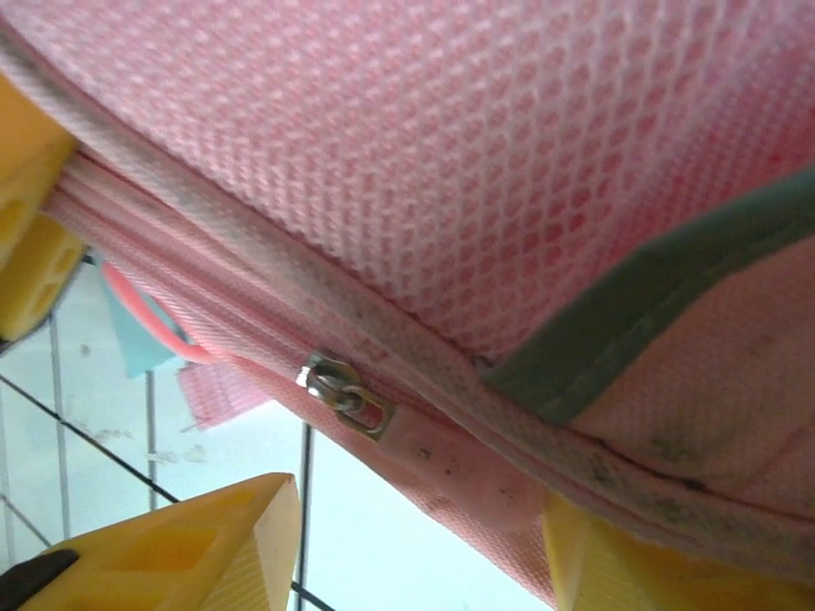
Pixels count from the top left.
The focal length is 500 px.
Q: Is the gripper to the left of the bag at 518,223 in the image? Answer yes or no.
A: yes
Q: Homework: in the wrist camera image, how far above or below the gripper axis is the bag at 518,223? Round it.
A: up by 5 centimeters
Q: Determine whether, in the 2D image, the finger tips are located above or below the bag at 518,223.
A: below
